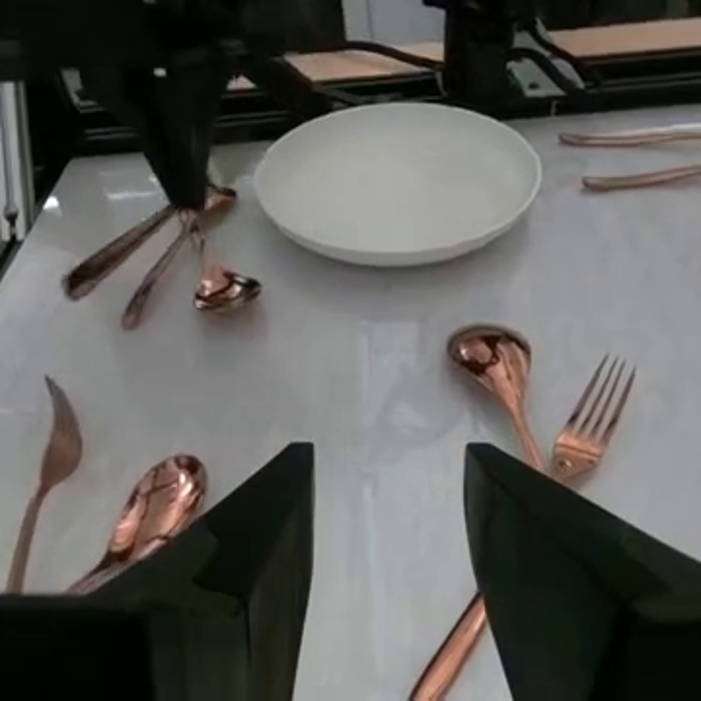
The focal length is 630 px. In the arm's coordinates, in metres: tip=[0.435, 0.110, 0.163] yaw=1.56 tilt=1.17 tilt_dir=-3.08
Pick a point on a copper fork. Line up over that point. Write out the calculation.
Copper fork: at (583, 441)
Where the gripper would land: below the image
Offset right in the image ≈ 0.085 m
Offset up in the image ≈ 0.119 m
Image right, in the arm's axes = (cos(yaw), sin(yaw)) = (cos(1.56), sin(1.56)) = (0.011, 1.000)
Image up, in the arm's axes = (-sin(yaw), cos(yaw)) = (-1.000, 0.011)
Move = offset right · image right + offset up · image up = 0.085 · (0.011, 1.000) + 0.119 · (-1.000, 0.011) = (-0.118, 0.086) m
New position = tip + move = (0.435, 0.110) + (-0.118, 0.086) = (0.317, 0.196) m
Distance to move = √((-0.118)² + 0.086²) = 0.146 m
Lined up to begin with (within 0.02 m)? 0.146 ≥ 0.02, so no
